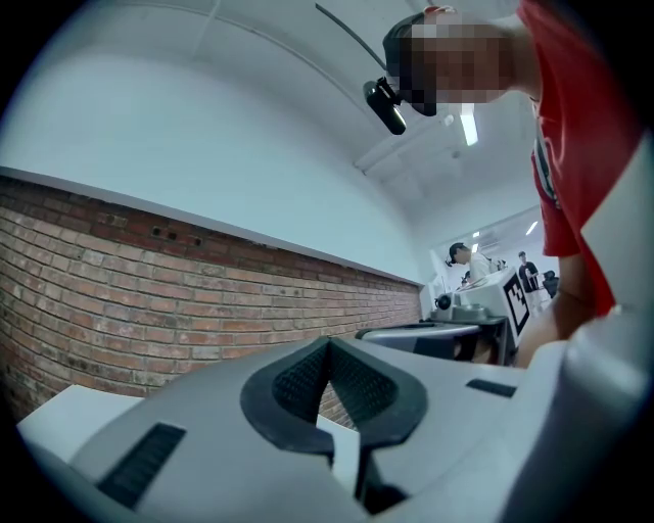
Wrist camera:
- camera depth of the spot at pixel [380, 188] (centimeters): 226.9
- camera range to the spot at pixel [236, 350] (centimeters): 57.0
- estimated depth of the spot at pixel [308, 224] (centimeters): 92.2
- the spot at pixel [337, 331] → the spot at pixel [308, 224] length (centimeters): 74.1
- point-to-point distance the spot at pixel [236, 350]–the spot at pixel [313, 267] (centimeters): 66.0
